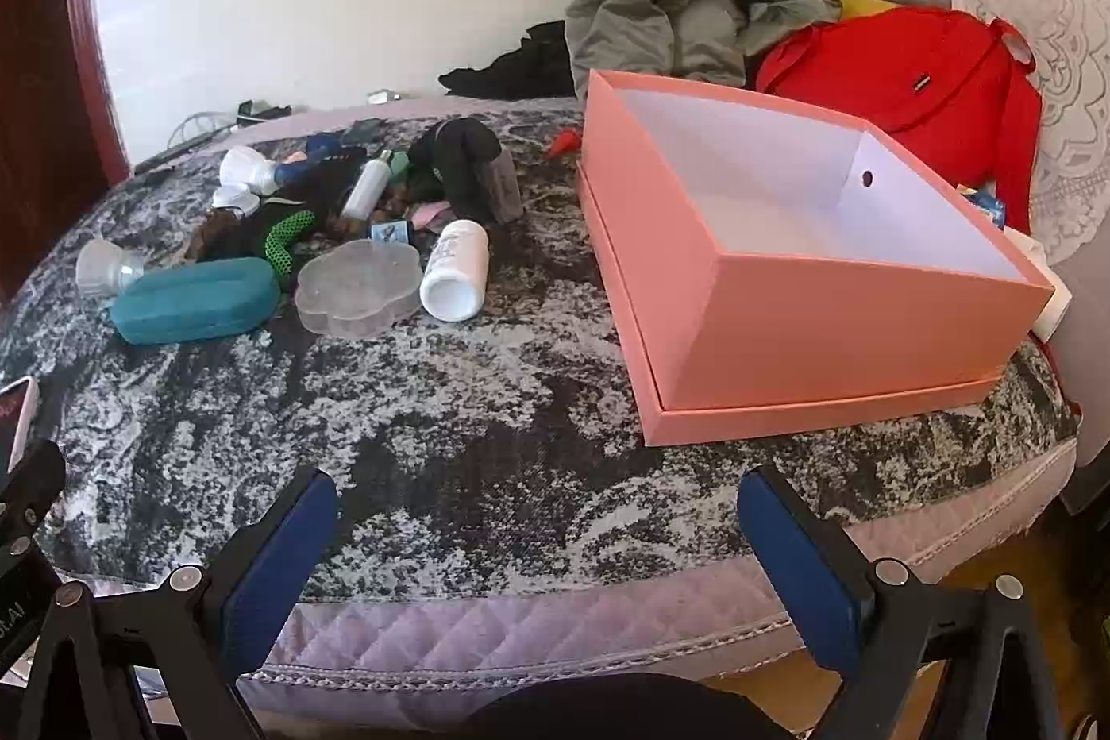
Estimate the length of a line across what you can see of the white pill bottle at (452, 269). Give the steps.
Actual size ~ 4.3 cm
Edge pixels: (428, 262), (487, 281)
Size in the image = sqrt((487 - 428)**2 + (281 - 262)**2) = 62 px
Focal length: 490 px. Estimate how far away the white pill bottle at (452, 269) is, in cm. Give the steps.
Distance = focal length * actual size / size in the image = 490 * 4.3 / 62 = 34.0 cm
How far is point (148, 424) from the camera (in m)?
0.22
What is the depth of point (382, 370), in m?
0.27
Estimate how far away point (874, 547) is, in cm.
19.4
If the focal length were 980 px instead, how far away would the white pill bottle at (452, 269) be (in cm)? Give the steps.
Distance = focal length * actual size / size in the image = 980 * 4.3 / 62 = 68.0 cm
